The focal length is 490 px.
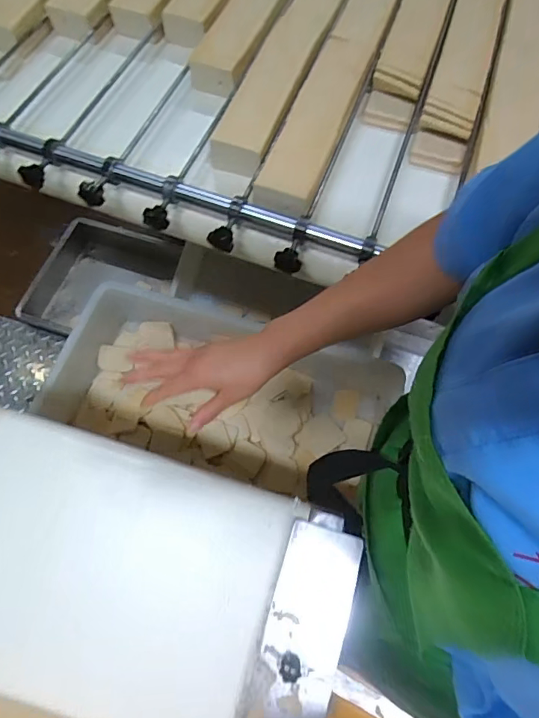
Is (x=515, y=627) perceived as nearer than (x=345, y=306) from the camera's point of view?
Yes

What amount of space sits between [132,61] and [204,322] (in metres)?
0.521

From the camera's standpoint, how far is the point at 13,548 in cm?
59.1

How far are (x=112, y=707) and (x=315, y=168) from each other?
706mm

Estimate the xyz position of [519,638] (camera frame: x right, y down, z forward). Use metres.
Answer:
(0.108, 0.121, 0.215)

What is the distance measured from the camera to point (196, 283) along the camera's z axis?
58.09 inches

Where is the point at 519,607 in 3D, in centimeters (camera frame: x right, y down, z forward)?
(11.1, 11.0, 21.9)

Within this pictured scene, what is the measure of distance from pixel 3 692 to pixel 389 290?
1.907ft

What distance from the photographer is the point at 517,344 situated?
0.237 meters

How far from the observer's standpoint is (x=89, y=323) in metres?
1.037

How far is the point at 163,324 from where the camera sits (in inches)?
42.87

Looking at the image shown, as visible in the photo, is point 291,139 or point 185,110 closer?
point 291,139

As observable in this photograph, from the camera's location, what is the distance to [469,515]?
0.251 metres

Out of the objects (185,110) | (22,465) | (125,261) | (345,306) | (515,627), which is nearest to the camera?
(515,627)

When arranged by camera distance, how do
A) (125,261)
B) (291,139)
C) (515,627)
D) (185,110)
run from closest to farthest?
(515,627) → (291,139) → (185,110) → (125,261)

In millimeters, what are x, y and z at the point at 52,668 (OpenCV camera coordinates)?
(-238, 339, 551)

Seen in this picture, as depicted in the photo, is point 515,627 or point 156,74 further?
point 156,74

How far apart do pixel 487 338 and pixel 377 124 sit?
618mm

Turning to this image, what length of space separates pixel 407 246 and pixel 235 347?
19.4 centimetres

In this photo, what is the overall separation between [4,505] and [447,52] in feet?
2.947

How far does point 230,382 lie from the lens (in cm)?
48.5

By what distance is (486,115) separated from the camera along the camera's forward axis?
685mm

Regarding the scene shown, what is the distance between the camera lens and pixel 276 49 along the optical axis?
82.2 cm
